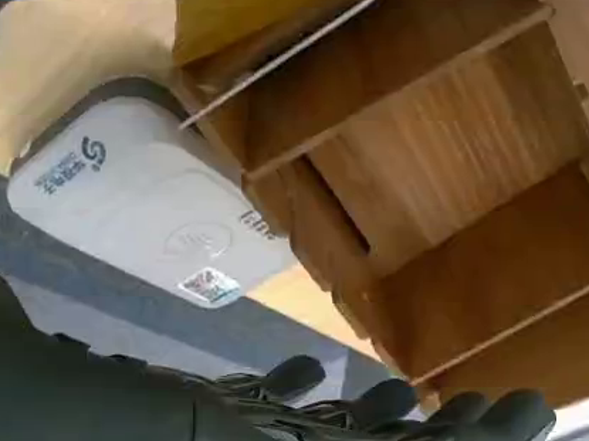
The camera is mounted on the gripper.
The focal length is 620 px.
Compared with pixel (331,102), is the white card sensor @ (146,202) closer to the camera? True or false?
False
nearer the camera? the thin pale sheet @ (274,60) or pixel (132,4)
thin pale sheet @ (274,60)
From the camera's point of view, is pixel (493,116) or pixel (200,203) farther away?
pixel (200,203)
